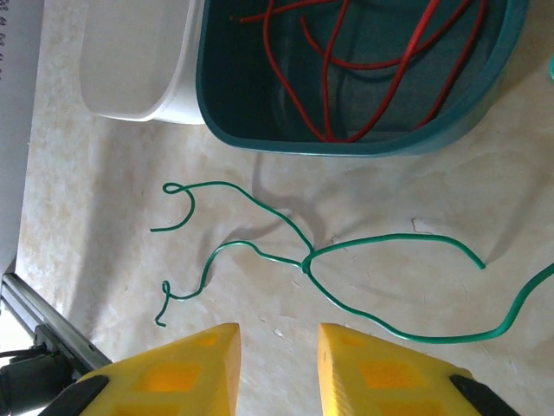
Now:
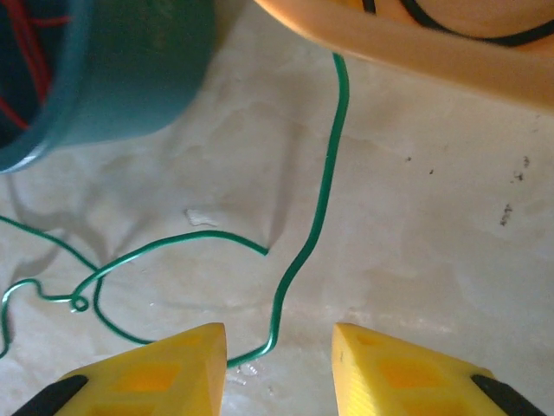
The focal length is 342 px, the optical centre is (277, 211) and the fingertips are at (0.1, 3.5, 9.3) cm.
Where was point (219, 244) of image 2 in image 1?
[439, 250]
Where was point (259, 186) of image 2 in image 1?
[492, 214]
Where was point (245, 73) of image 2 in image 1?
[506, 127]
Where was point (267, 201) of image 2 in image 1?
[497, 227]
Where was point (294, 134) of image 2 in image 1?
[541, 181]
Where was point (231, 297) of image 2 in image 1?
[433, 296]
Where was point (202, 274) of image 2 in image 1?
[411, 271]
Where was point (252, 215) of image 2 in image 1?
[477, 234]
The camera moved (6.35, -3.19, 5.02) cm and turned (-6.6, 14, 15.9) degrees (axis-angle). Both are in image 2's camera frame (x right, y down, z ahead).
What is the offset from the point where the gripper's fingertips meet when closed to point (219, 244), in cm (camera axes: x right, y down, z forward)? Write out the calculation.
Match in image 1: (439, 250)
Lens distortion: small
Without the rotation = (439, 250) rotated by (6.6, -14, -15.9) degrees = (345, 178)
Disparity in x = 345 − 219 = 126 px
Pixels from centre = 345 − 277 = 68 px
Depth = (focal length × move right − pixels from centre × move ahead) / disparity = (342 × 6.35 − 68 × 5.02) / 126 = (2171.7 − 341.36) / 126 = 1830.34 / 126 = 14.5 cm
Right of the camera = (x − centre x) × depth / focal length = (219 − 277) × 14.5 / 342 = -2.5 cm
Down from the camera = (y − centre y) × depth / focal length = (244 − 211) × 14.5 / 342 = 1.4 cm
From the fingertips = (right, down, depth) − fingertips = (-2.5, 1.4, 14.5) − (0.1, 3.5, 9.3) = (-2.6, -2.1, 5.2) cm
Between the fingers? no
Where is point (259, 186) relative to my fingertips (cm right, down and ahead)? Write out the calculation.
Match in image 1: (492, 214)
Lens distortion: small
Without the rotation = (492, 214) rotated by (6.6, -14, -15.9) degrees = (380, 134)
Disparity in x = 380 − 259 = 121 px
Pixels from centre = 380 − 277 = 103 px
Depth = (focal length × move right − pixels from centre × move ahead) / disparity = (342 × 6.35 − 103 × 5.02) / 121 = (2171.7 − 517.06) / 121 = 1654.64 / 121 = 13.7 cm
Right of the camera = (x − centre x) × depth / focal length = (259 − 277) × 13.7 / 342 = -0.7 cm
Down from the camera = (y − centre y) × depth / focal length = (186 − 211) × 13.7 / 342 = -1.0 cm
From the fingertips = (right, down, depth) − fingertips = (-0.7, -1.0, 13.7) − (0.1, 3.5, 9.3) = (-0.8, -4.5, 4.4) cm
Between the fingers? no
